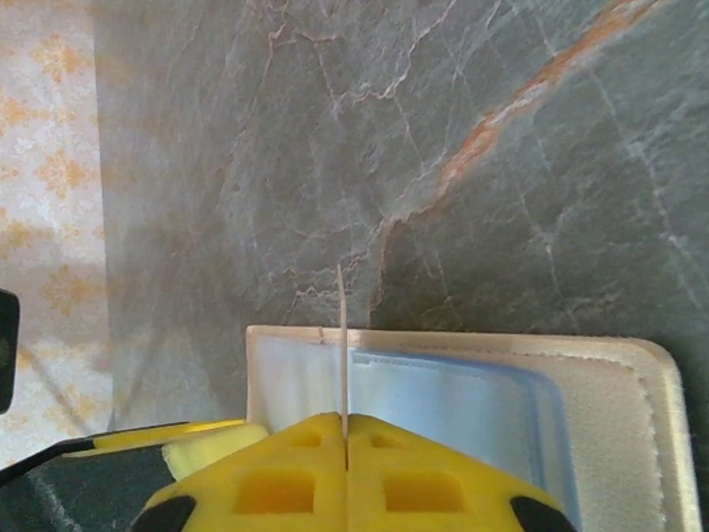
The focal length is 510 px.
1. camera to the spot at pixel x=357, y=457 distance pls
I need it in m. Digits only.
0.075
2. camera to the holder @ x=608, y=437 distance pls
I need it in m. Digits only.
0.081
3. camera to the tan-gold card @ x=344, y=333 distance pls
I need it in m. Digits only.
0.138
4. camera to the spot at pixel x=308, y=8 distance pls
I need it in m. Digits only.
0.156
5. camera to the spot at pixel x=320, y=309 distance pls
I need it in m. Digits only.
0.161
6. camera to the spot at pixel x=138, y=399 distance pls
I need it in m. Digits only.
0.431
